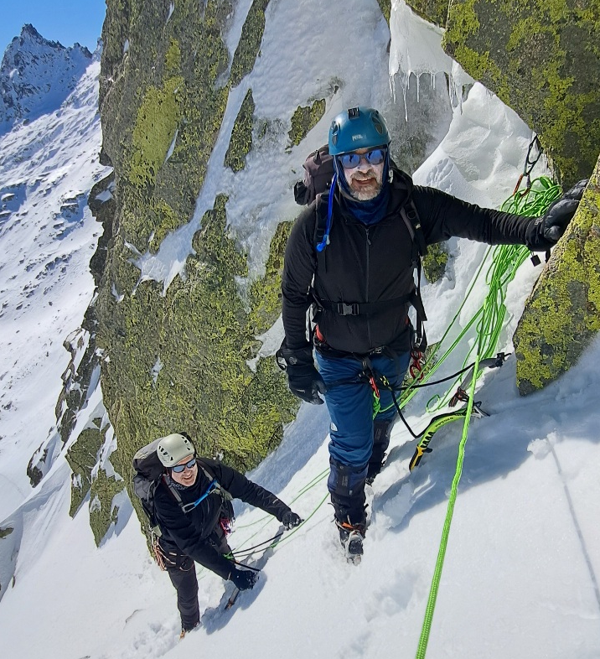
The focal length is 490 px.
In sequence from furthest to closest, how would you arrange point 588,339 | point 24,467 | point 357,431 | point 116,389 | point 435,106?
1. point 24,467
2. point 116,389
3. point 435,106
4. point 357,431
5. point 588,339

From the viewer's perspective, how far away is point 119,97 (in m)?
11.5

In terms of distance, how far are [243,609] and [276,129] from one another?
6949 millimetres

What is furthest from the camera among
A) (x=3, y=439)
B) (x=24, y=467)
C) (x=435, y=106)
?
(x=3, y=439)

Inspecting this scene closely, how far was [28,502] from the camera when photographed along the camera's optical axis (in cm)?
2612

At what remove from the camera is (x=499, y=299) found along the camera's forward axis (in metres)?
4.37

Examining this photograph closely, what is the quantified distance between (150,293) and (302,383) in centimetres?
823

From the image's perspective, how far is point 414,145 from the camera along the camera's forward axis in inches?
290

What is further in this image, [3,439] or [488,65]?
[3,439]

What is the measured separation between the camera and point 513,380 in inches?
128

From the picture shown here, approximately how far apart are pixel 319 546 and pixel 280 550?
1117 mm

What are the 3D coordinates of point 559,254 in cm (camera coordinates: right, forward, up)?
(145, 276, 42)

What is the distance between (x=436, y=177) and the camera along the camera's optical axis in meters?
5.61

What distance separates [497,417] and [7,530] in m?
29.2

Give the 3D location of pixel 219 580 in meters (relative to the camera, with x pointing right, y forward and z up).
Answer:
(-0.98, 5.93, -3.03)

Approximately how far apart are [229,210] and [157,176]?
284 centimetres

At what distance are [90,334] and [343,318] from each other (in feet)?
83.7

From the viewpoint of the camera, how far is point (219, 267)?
851cm

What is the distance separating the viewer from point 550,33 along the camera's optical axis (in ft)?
10.3

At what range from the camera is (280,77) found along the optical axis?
8.08 m

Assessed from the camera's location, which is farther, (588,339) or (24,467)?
(24,467)

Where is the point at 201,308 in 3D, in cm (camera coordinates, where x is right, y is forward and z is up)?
(-176, 877, 38)
